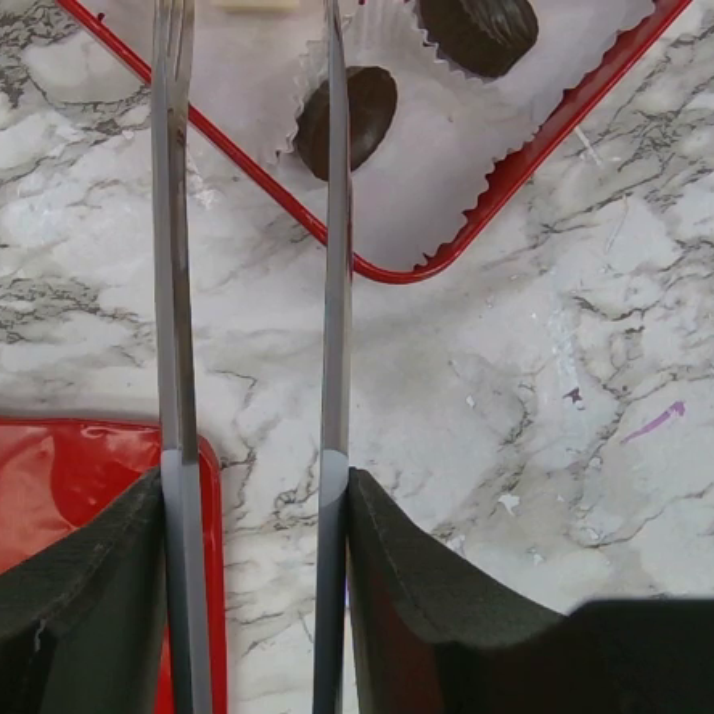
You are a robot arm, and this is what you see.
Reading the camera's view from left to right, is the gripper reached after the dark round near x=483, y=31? No.
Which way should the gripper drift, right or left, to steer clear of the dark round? Left.
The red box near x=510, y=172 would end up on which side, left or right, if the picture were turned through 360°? Right.
